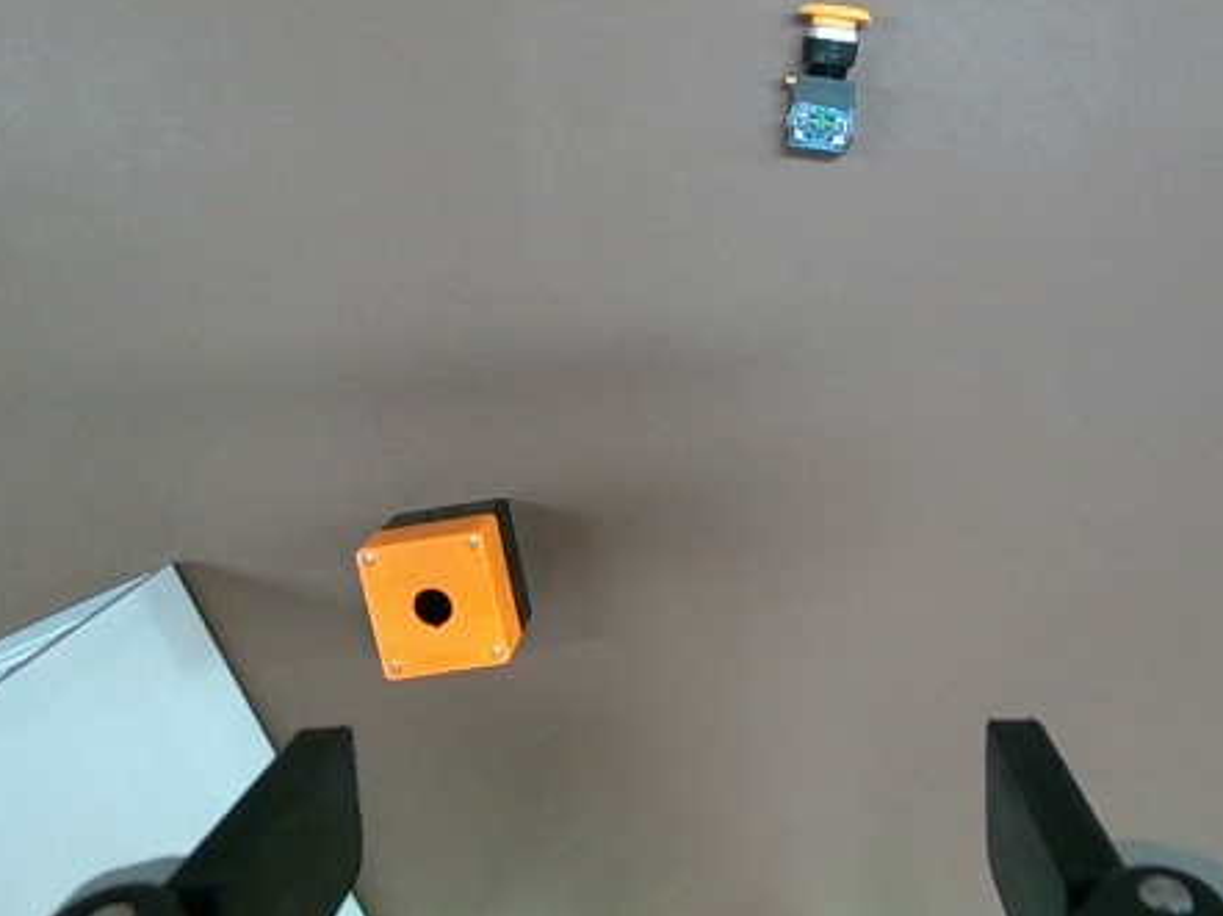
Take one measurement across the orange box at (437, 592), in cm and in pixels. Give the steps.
Physical size ≈ 8.4 cm
Opposite edges: (368, 606), (520, 576)
Apparent size = √((520 - 368)² + (606 - 576)²) = 155 px
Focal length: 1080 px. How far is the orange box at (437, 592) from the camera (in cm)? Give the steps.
Distance = focal length × physical size / apparent size = 1080 × 8.4 / 155 = 58.5 cm
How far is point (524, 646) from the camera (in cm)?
65.6
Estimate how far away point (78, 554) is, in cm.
64.9
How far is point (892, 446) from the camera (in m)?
0.631
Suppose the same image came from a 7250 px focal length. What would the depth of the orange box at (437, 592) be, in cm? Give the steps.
Distance = focal length × physical size / apparent size = 7250 × 8.4 / 155 = 392.9 cm
